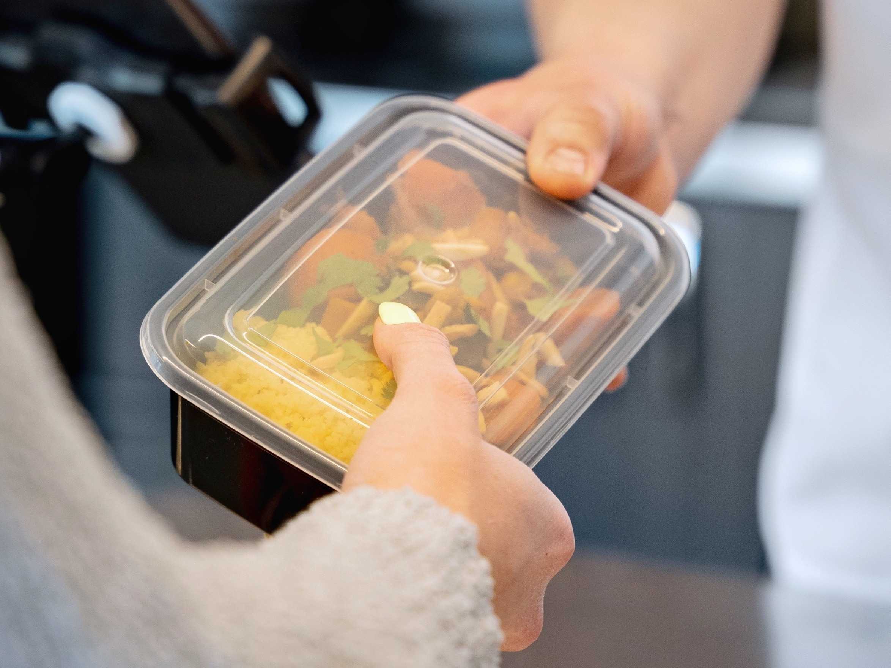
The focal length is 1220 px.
Query: Am I right that the point at (81, 519) is closer to the camera than the lid rim, or not? (Y/N)
Result: Y
Query: Which object, the point at (801, 436) or the rectangular food container at (411, 251), has more distance to the camera? Reply in plain English.
Result: Probably the point at (801, 436).
Query: Who's farther from the camera here, the point at (24, 189) or the point at (616, 553)? Reply in plain English.
Result: The point at (616, 553) is deeper.
Query: So how far is the lid rim at (305, 179) from the point at (616, 553)? Reply in plain English.
Result: That's roughly 12.2 in.
Query: How far off is the point at (81, 519) from the rectangular food container at (411, 251)? Reply in plain English.
Result: The distance is about 8.8 in.
